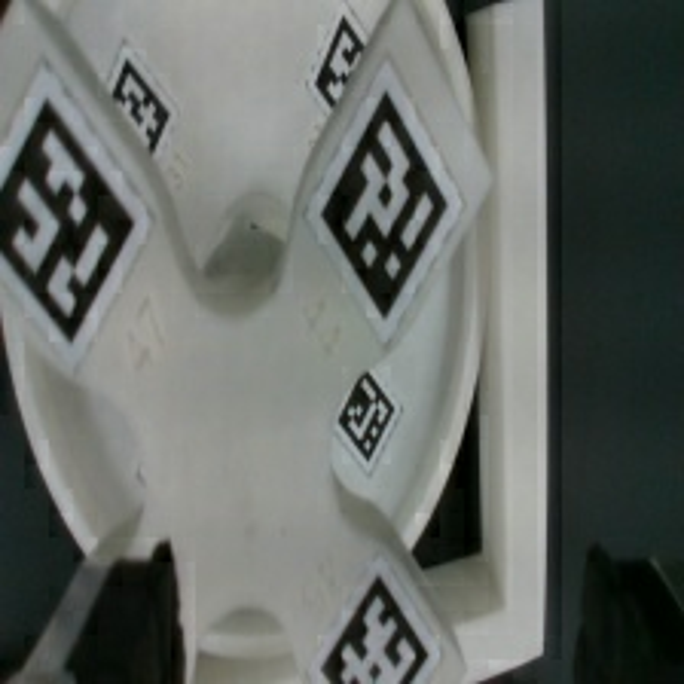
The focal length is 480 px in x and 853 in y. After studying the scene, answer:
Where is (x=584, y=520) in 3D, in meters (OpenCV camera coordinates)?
(0.128, 0.056, 0.261)

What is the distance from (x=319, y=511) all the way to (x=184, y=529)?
0.029 meters

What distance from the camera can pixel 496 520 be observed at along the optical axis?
232 millimetres

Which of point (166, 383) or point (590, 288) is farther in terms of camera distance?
point (590, 288)

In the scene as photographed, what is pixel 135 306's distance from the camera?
96 mm

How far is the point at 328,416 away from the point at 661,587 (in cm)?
6.2

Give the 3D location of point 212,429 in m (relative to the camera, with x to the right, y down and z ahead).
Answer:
(-0.029, 0.011, 0.103)

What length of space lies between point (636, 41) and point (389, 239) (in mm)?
189

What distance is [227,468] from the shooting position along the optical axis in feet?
0.343

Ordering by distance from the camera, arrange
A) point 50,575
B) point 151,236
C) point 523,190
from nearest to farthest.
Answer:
point 151,236 < point 523,190 < point 50,575

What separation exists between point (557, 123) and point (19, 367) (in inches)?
9.60

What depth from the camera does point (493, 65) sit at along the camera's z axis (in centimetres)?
19.6

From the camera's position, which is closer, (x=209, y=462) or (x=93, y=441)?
(x=209, y=462)

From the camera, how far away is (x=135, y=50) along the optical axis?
19.4 centimetres

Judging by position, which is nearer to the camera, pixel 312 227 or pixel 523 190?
pixel 312 227

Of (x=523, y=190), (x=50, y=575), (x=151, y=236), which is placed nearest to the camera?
(x=151, y=236)

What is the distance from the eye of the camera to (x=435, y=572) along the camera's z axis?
25.0cm

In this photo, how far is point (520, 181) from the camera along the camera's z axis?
198mm

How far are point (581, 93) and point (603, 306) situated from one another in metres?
0.061

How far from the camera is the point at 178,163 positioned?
20.3cm

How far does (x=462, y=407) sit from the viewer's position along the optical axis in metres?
0.224

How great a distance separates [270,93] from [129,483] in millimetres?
118

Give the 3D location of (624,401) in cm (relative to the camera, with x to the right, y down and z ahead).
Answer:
(14.5, 1.9, 25.4)
